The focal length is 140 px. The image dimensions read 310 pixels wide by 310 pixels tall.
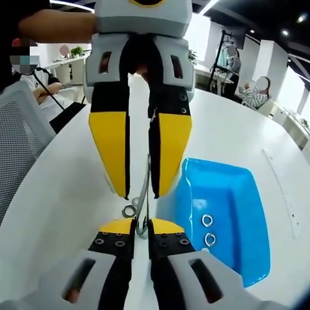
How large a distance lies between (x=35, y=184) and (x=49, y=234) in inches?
3.64

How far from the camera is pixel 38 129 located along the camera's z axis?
20.7 cm

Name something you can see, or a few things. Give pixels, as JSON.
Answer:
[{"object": "tweezers", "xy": [145, 190]}]

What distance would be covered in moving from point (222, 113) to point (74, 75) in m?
3.559

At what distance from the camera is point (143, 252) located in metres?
0.130

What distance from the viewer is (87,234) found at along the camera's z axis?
0.433 feet

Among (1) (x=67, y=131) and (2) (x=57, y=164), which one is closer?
(2) (x=57, y=164)

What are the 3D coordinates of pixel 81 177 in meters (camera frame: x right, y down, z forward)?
(-0.114, 0.035, 0.187)

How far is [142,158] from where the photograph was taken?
23.8 centimetres

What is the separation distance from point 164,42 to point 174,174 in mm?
104

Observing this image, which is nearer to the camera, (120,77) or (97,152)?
(120,77)

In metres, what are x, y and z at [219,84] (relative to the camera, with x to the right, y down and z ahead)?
(1.076, -1.153, 1.849)

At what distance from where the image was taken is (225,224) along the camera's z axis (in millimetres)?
166

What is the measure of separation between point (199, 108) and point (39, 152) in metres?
0.501

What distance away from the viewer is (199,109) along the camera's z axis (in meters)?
0.445

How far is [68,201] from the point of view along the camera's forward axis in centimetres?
15.6

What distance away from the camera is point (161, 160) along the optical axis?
0.241 ft

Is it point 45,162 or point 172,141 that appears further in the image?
point 45,162
